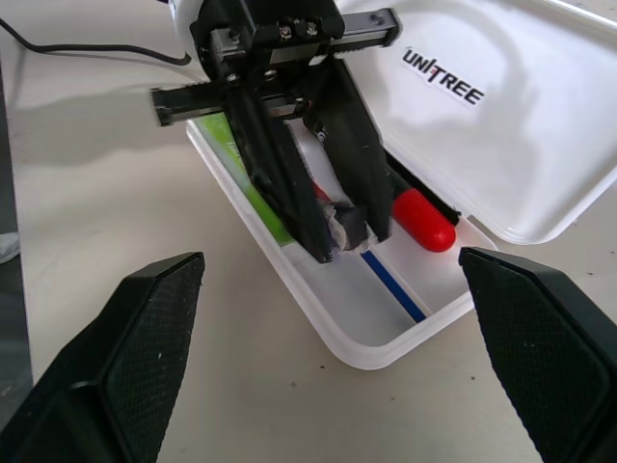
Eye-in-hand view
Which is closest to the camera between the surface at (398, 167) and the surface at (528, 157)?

Looking at the surface at (398, 167) and the surface at (528, 157), the camera sits closer to the surface at (528, 157).

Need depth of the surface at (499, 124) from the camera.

In camera coordinates, the surface at (499, 124) has a depth of 16.9 cm.

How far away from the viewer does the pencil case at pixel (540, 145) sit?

Seen from the camera, the pencil case at pixel (540, 145) lies at a depth of 15.7 cm.

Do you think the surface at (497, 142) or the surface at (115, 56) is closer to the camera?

Of the surface at (497, 142) and the surface at (115, 56), the camera is closer to the surface at (497, 142).

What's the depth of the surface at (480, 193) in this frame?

Measured from the camera, the surface at (480, 193) is 17.7 cm away.

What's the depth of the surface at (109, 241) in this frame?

The surface at (109, 241) is at a depth of 18.9 cm.

